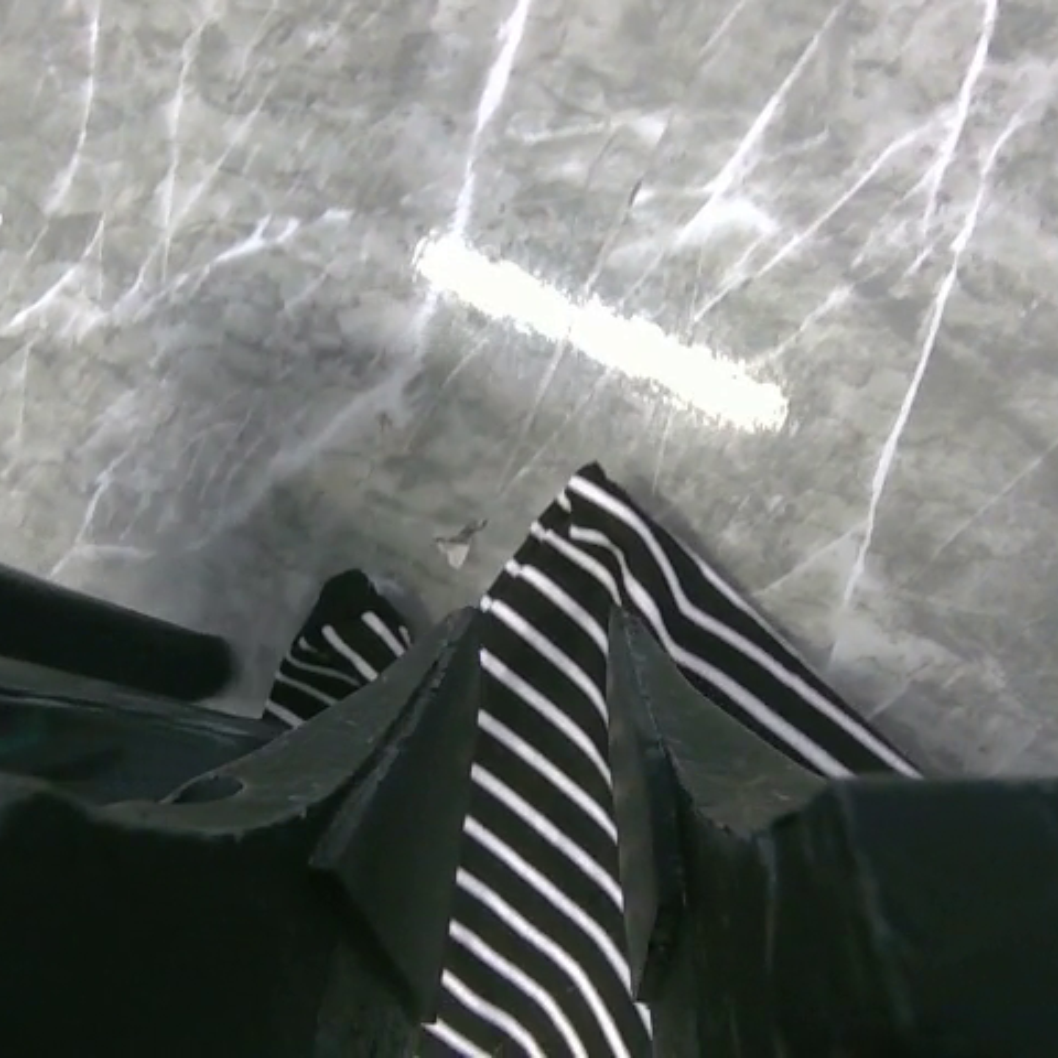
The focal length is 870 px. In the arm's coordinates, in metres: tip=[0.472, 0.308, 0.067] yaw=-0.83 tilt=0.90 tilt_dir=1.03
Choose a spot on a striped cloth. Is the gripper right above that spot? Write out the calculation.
Striped cloth: at (536, 979)
Where the gripper would land: (615, 605)
Offset right in the image ≈ -0.020 m
Offset up in the image ≈ -0.089 m
Image right, in the arm's axes = (cos(yaw), sin(yaw)) = (cos(-0.83), sin(-0.83)) = (0.675, -0.738)
Image up, in the arm's axes = (-sin(yaw), cos(yaw)) = (0.738, 0.675)
Move = offset right * image right + offset up * image up = -0.020 * (0.675, -0.738) + (-0.089) * (0.738, 0.675) = (-0.079, -0.045) m
Goal = tip + move = (0.472, 0.308) + (-0.079, -0.045) = (0.393, 0.263) m
Distance to move = sqrt((-0.079)^2 + (-0.045)^2) = 0.091 m
Lined up (within 0.02 m)? 0.091 >= 0.02, so no
